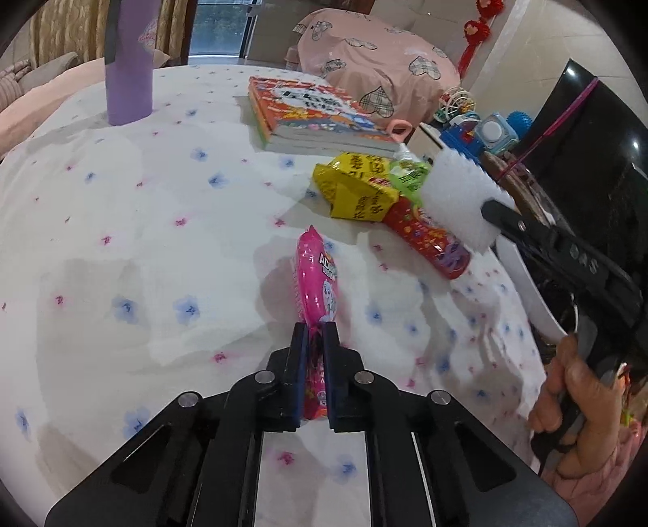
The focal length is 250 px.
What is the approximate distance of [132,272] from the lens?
0.402 ft

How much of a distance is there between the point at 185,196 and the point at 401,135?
1474 millimetres

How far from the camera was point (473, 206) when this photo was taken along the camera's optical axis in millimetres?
155

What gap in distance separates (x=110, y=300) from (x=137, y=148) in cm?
15.9

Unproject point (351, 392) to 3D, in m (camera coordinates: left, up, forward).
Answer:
(-0.013, -0.041, 0.074)

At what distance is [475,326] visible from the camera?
0.18 m

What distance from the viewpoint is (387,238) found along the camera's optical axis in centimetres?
20.3

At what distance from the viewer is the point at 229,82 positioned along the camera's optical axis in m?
0.32

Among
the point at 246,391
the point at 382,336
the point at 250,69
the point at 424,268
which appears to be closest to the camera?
the point at 246,391

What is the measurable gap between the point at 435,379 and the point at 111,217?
253mm

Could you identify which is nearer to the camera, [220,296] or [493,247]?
[220,296]

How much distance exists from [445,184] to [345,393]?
16.2 centimetres

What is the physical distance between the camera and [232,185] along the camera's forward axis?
0.18m

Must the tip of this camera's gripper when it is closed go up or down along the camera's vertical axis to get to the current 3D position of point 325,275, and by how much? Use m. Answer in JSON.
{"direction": "up", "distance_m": 0.030}

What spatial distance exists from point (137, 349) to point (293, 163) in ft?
0.65

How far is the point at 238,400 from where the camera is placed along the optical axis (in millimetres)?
65

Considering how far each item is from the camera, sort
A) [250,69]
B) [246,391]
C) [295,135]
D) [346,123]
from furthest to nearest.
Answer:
[250,69] → [346,123] → [295,135] → [246,391]

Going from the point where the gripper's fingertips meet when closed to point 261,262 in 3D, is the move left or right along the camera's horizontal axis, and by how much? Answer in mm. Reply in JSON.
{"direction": "left", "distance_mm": 31}

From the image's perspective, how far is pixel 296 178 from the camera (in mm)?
211

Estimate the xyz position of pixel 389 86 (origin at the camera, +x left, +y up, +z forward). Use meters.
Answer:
(-0.419, 0.970, 1.045)

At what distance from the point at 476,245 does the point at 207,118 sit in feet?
0.99

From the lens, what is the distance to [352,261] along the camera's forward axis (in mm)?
177

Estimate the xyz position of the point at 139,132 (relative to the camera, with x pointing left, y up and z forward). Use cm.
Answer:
(18.6, 14.5, 19.4)

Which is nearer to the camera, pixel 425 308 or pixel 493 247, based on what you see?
pixel 425 308

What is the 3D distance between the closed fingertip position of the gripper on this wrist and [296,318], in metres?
0.01

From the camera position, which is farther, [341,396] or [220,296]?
[220,296]

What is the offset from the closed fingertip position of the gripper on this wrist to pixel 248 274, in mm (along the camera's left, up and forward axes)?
(38, 30, 16)
